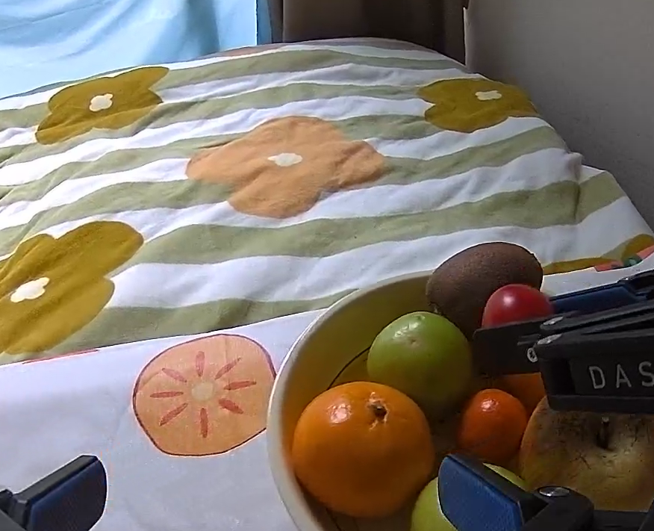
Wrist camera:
Along the camera's viewing axis, the surface at (x=526, y=180) is 76 centimeters out.
Along the camera's viewing axis, the surface at (x=421, y=74) is 110 centimeters out.
The depth of the small mandarin at (x=491, y=424) is 23 centimeters.
Given the surface at (x=2, y=413) and the brown apple at (x=599, y=449), the farther one from the lens is the surface at (x=2, y=413).
Between the surface at (x=225, y=39) and the surface at (x=11, y=405), the one lying at greater depth is the surface at (x=225, y=39).
In this image, the depth of the kiwi at (x=484, y=275) is roughly 28 centimeters.
From the lens, the cream bowl at (x=304, y=355) is about 28 centimeters away.
